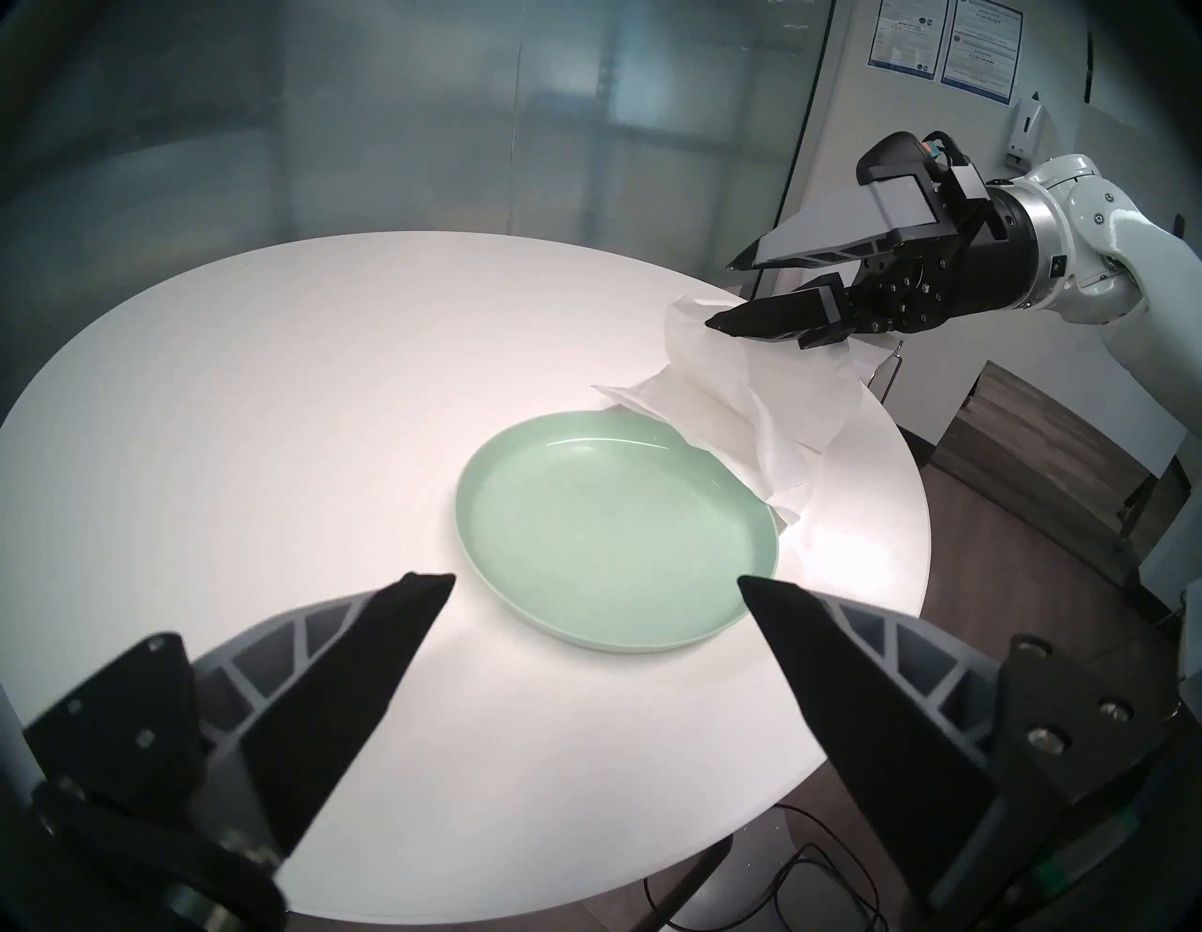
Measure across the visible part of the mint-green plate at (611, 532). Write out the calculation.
Actual span ≈ 18.5 cm
Edges: (485, 443), (737, 618)
Apparent span = √((737 − 485)² + (618 − 443)²) = 307 px
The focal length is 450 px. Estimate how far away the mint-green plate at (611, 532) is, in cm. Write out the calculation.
Distance from the camera = focal length × actual span ÷ apparent span = 450 × 18.5 ÷ 307 = 27.1 cm
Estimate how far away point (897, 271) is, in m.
0.22
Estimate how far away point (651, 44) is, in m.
0.97
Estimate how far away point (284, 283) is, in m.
0.51
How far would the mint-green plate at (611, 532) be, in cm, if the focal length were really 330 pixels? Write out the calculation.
Distance from the camera = focal length × actual span ÷ apparent span = 330 × 18.5 ÷ 307 = 19.9 cm
